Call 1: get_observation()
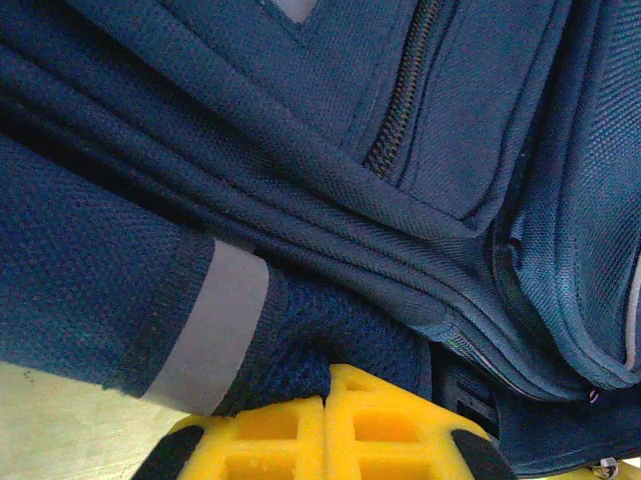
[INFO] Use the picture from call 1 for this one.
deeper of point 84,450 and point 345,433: point 84,450
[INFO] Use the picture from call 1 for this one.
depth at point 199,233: 7.7 cm
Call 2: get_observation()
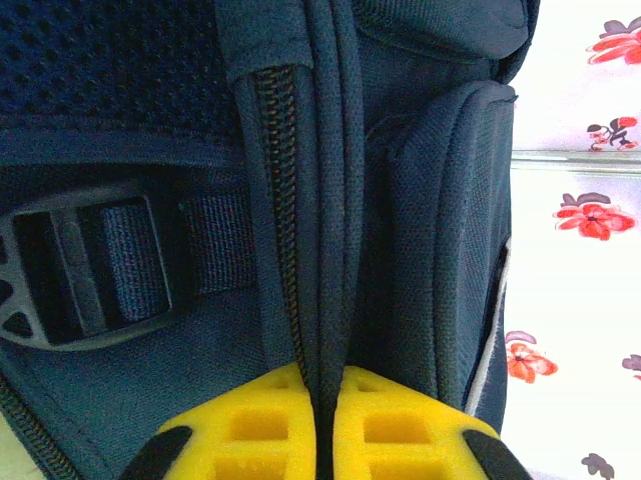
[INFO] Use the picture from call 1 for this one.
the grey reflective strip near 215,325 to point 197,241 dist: 1.6 cm
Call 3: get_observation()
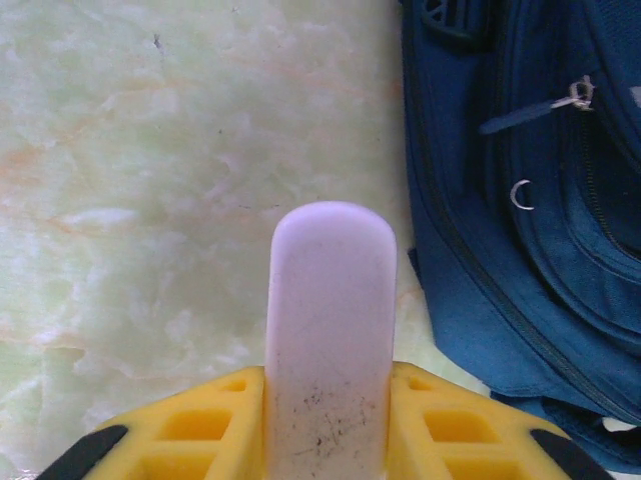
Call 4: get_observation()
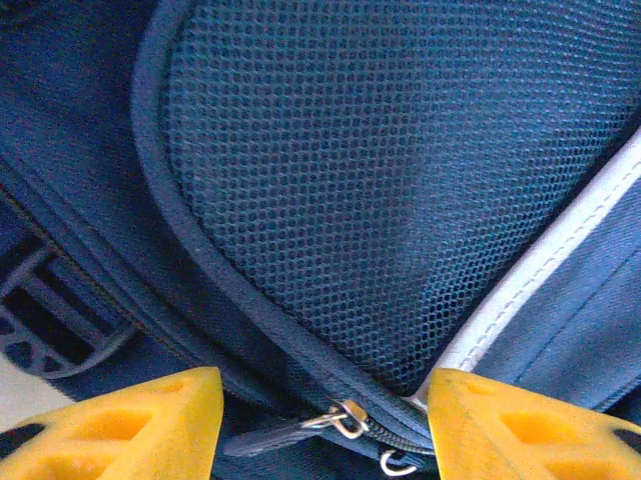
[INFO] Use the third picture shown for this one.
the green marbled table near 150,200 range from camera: 18.8 cm
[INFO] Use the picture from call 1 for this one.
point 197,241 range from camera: 7.4 cm
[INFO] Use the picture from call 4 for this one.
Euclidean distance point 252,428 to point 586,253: 11.0 cm
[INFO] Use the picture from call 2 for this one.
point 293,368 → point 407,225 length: 4.0 cm
